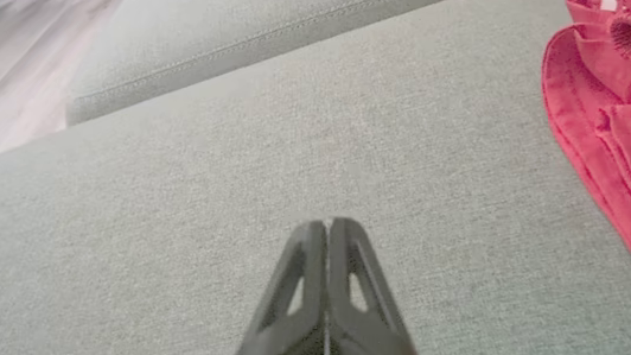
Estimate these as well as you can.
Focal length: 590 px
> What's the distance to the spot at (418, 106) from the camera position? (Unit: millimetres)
332 millimetres
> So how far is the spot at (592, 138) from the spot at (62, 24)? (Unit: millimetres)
2705 millimetres
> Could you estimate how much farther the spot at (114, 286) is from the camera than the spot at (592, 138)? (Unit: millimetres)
47 millimetres
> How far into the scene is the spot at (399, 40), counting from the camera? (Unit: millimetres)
416 millimetres
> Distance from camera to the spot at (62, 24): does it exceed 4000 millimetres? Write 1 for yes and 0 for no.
0
